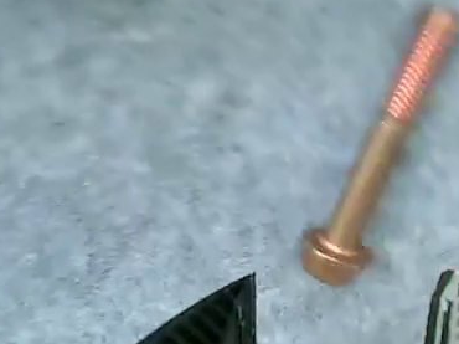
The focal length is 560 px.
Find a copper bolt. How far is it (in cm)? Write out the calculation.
Location: (381, 150)
Opposite edges: (321, 279), (454, 13)
Size in pixels = √((454 − 321)² + (279 − 13)²) = 297 px
True size ≈ 7.8 cm
Depth = focal length × true size / size in pixels = 560 × 7.8 / 297 = 14.7 cm
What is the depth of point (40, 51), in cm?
13.3
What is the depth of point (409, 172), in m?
0.148
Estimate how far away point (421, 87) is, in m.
0.138
